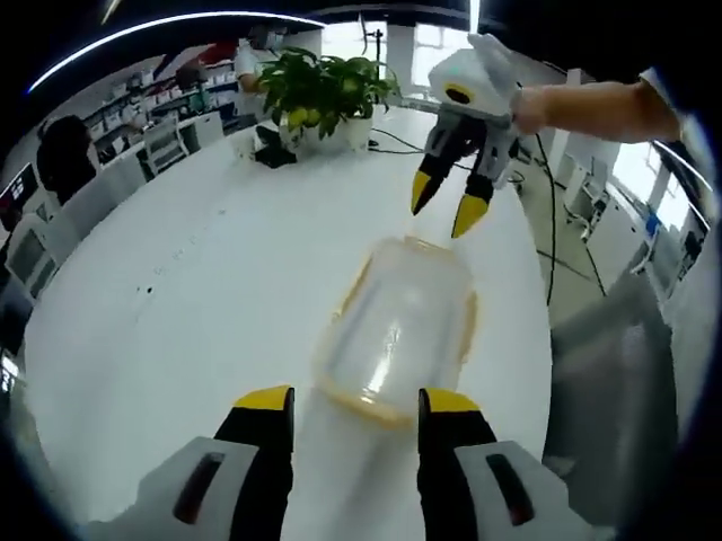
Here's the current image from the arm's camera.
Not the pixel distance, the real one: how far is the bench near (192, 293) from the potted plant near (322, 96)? ~0.513 m.
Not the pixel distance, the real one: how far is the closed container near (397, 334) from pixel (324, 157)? ~0.530 m.
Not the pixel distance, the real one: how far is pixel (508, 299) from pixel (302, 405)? ~0.301 m.
